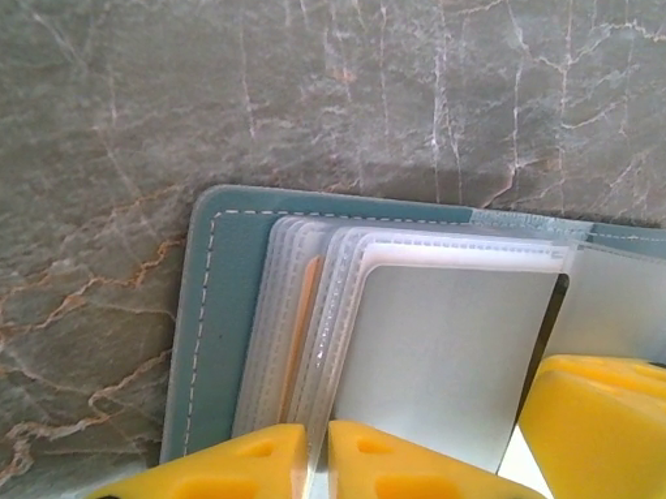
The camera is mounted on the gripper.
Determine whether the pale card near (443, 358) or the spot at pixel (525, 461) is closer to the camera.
The pale card near (443, 358).
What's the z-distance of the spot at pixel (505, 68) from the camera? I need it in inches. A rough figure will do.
4 inches.
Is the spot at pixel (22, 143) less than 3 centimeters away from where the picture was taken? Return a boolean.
False
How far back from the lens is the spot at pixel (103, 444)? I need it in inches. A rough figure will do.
3 inches.
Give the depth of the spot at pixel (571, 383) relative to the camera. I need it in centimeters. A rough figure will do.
12 centimeters.
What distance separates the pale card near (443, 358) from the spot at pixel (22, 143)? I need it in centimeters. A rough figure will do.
8 centimeters.
